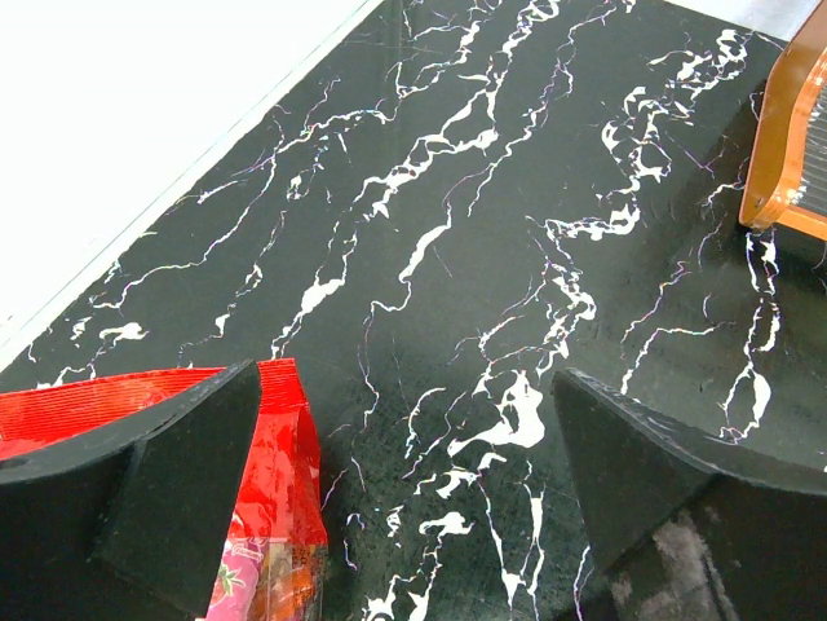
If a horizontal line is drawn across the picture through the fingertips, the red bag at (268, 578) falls below it.
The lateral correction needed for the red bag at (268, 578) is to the left.
